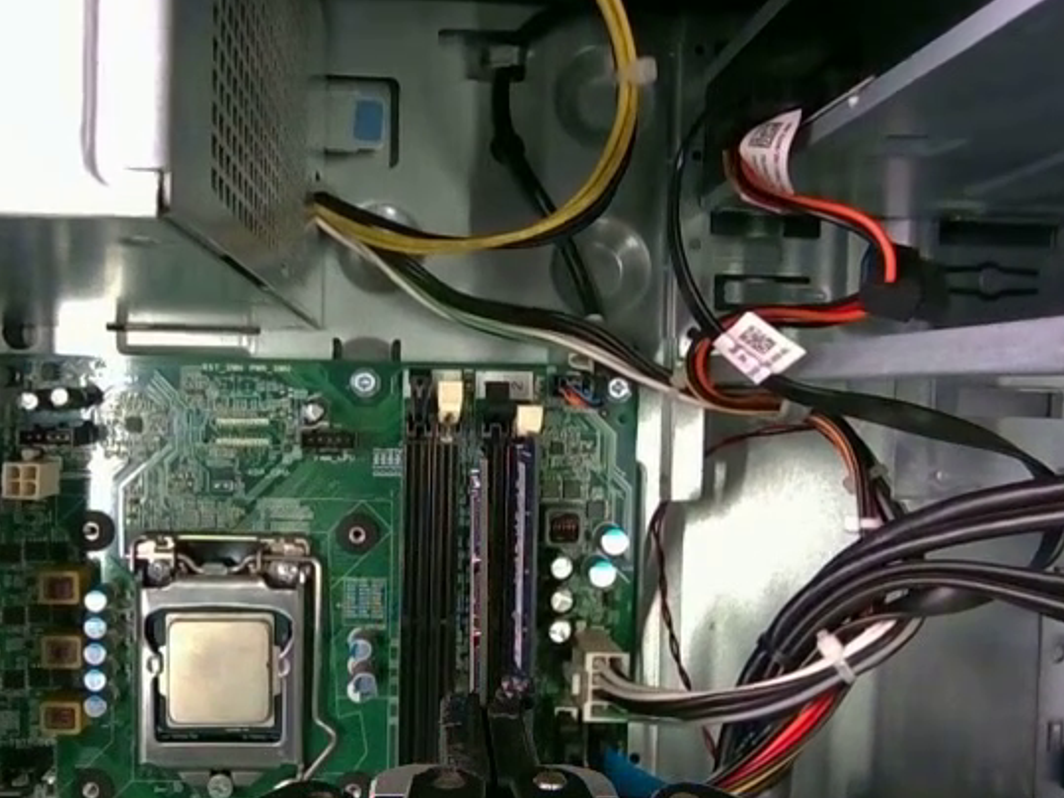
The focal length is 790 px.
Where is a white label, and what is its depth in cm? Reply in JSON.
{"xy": [757, 348], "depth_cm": 15.3}
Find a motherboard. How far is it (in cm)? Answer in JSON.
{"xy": [125, 595], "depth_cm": 22.1}
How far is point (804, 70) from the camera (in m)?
0.17
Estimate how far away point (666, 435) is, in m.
0.23
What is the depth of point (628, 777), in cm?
20.4
